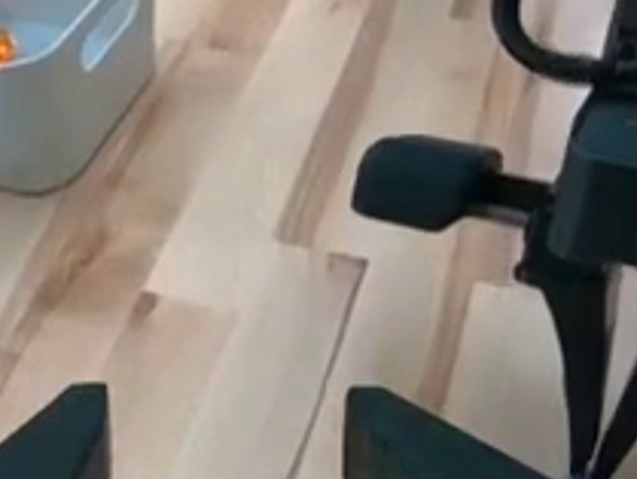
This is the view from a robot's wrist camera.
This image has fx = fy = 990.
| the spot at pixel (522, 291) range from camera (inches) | 16.6 |
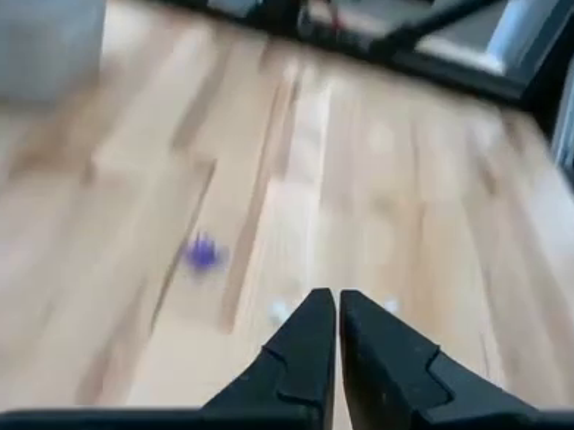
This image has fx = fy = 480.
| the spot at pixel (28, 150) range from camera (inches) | 13.7 |
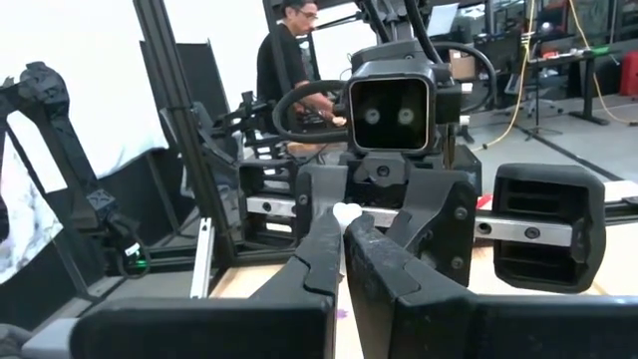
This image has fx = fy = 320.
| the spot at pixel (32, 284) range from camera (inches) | 78.7 |
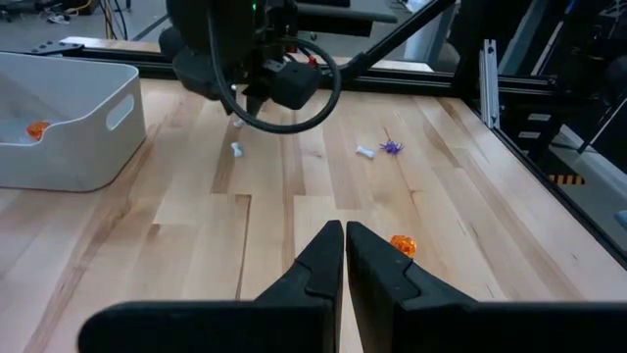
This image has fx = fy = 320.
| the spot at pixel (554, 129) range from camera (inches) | 25.1 |
